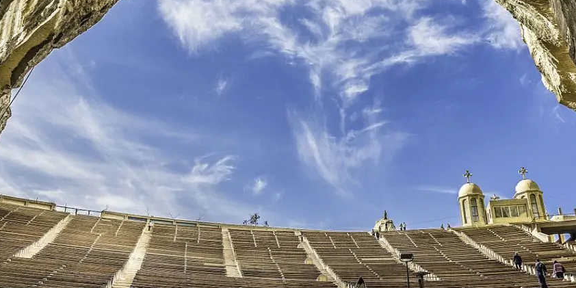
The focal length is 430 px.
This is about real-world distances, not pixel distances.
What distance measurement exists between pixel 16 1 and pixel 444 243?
93.2 ft

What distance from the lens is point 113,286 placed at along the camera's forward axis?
45.8 feet

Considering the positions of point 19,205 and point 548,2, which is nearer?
point 548,2

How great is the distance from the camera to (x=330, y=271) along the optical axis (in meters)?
20.1

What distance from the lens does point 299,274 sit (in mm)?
19509

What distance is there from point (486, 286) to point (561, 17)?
14.3m

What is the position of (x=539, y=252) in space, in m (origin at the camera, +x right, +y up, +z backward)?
(13.68, -5.94, -24.23)

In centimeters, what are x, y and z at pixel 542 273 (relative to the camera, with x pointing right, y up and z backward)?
(828, -425, -1451)

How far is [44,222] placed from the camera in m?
27.6

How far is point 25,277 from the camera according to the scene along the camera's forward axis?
1284cm

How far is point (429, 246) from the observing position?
94.8 feet

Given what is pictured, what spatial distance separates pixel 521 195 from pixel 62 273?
39.7 metres

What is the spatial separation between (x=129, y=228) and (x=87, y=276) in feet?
57.6

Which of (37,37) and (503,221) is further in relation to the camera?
(503,221)

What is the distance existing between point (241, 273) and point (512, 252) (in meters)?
15.9

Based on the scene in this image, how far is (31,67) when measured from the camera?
27.2 metres

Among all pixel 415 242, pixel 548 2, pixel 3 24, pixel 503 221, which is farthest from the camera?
pixel 503 221

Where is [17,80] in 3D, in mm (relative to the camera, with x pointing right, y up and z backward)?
(-17317, 4061, -27067)

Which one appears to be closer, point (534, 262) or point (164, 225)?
point (534, 262)

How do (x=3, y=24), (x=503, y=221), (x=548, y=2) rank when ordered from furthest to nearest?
1. (x=503, y=221)
2. (x=548, y=2)
3. (x=3, y=24)

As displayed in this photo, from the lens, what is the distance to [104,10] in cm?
2728

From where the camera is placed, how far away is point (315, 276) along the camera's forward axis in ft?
63.5

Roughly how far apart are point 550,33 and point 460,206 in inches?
848
